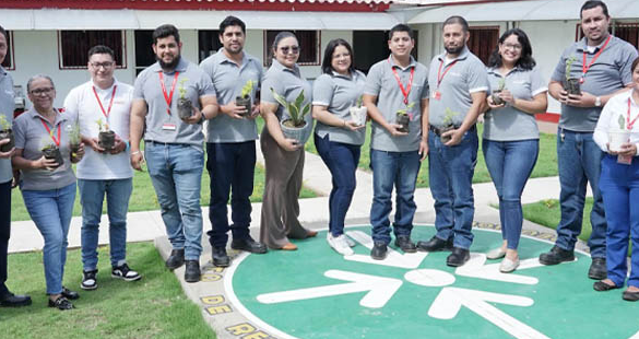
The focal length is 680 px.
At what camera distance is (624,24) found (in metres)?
14.0

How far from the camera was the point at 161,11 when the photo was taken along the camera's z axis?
50.8 feet

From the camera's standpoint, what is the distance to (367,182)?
9099 mm

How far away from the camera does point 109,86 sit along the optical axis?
16.0ft

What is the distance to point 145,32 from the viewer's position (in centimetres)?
1686

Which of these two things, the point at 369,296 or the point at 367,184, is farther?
the point at 367,184

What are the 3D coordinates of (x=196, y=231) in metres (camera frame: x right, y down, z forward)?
(-0.92, 0.46, 5.11)

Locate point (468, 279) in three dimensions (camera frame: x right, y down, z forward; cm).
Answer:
(111, 82, 512)

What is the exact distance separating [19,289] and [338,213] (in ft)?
8.24

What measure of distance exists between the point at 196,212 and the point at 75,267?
1.25 metres

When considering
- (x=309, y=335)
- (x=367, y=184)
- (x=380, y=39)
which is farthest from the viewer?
(x=380, y=39)

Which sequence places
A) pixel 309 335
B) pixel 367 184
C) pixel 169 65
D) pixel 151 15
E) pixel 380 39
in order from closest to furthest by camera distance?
pixel 309 335
pixel 169 65
pixel 367 184
pixel 151 15
pixel 380 39

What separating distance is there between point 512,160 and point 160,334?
2831 millimetres

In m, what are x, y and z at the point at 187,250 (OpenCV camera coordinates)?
(-1.00, 0.61, 5.16)

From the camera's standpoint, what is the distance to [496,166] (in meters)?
5.25

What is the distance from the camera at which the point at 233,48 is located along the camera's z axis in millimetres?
5149

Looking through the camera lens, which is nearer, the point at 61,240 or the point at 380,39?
the point at 61,240

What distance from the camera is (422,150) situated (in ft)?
17.8

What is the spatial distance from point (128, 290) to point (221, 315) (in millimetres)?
953

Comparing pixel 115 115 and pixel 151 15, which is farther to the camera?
pixel 151 15

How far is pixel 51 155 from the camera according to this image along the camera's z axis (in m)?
4.34

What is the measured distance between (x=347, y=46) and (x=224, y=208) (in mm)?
1615

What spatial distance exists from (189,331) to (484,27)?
14.8 metres
